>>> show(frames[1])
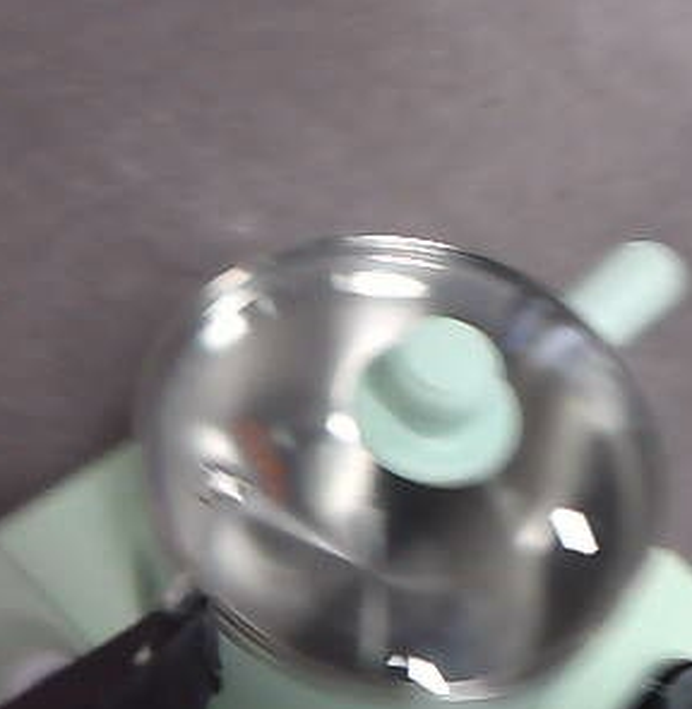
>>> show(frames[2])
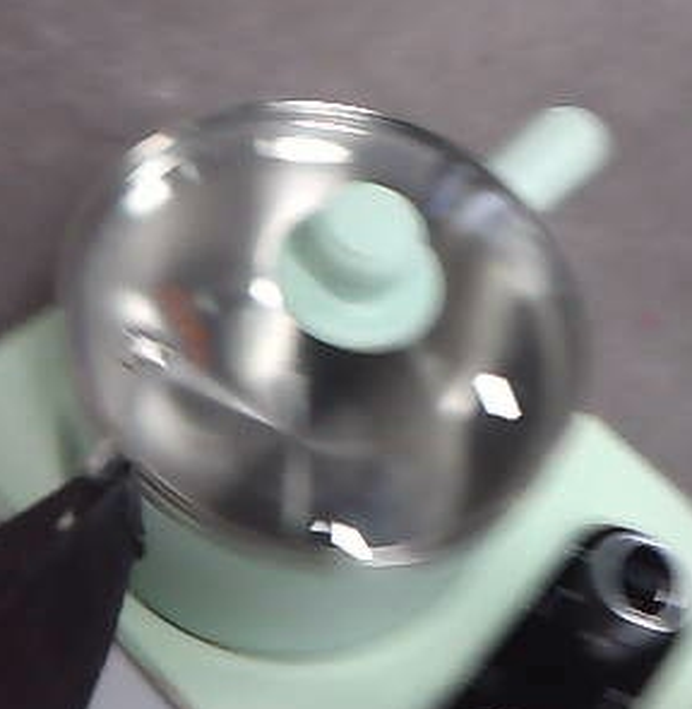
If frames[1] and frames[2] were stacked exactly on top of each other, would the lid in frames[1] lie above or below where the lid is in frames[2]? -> below
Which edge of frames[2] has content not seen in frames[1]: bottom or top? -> bottom
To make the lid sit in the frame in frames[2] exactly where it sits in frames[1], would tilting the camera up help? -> yes
